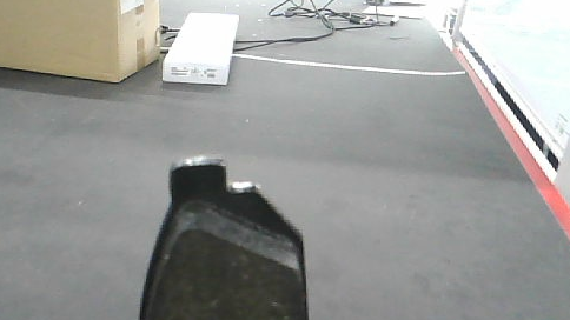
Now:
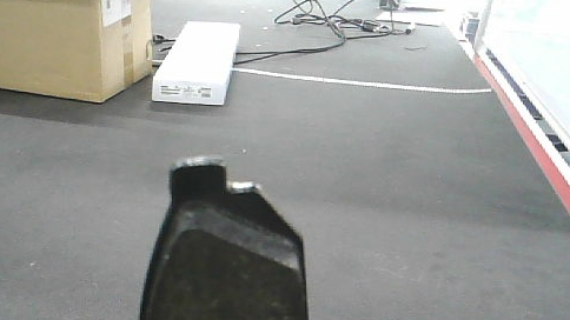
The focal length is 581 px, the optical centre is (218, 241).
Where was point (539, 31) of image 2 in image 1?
[507, 19]
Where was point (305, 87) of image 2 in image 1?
[299, 70]
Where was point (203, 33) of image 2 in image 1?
[205, 23]
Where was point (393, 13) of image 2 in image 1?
[378, 7]
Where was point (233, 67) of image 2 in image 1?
[233, 53]
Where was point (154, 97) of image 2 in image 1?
[165, 77]
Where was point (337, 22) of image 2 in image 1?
[326, 15]
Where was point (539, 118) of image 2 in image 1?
[506, 95]
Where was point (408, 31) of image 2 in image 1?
[391, 23]
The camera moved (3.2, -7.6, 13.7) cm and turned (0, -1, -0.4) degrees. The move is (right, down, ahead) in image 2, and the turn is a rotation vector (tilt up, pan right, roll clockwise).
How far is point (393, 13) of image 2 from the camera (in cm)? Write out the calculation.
In image 1: (378, 7)
Lens distortion: small
Without the rotation = (378, 7) rotated by (0, 1, 0.4) degrees = (391, 7)
Shift in y = 7 − 13 = -6 px, too small to triangulate
Depth by eye ≈ 216.1 cm
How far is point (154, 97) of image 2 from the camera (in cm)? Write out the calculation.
In image 1: (165, 77)
Lens distortion: small
Without the rotation = (165, 77) rotated by (0, 1, 0.4) degrees = (176, 77)
Shift in x = 176 − 154 = 22 px
Pixels from centre = 176 − 218 = -42 px
Depth = (focal length × move right − pixels from centre × move ahead) / shift = (581 × 3.2 − (-42) × 13.7) / 22 = (1859.2 − (-575.4)) / 22 = 2434.6 / 22 = 110.7 cm
